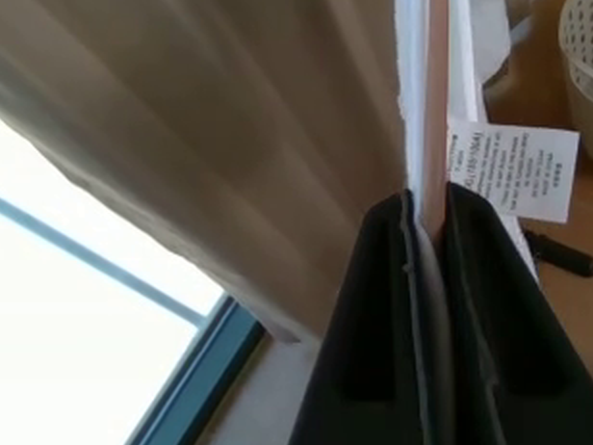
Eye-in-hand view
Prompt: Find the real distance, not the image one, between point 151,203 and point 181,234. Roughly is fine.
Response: Roughly 0.07 m in a straight line.

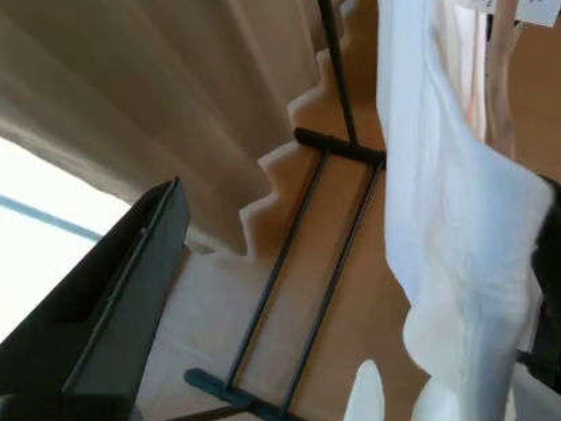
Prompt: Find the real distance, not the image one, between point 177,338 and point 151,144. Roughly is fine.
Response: Roughly 0.66 m in a straight line.

